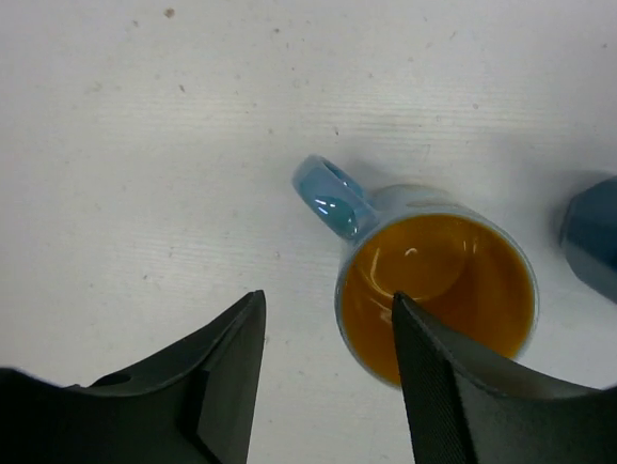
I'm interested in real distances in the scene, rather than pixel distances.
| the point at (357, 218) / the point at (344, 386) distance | 18 cm |
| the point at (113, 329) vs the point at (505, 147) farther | the point at (113, 329) |
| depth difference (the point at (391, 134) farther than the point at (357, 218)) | 10 cm |
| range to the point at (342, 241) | 29 cm |
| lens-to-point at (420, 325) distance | 11 cm |
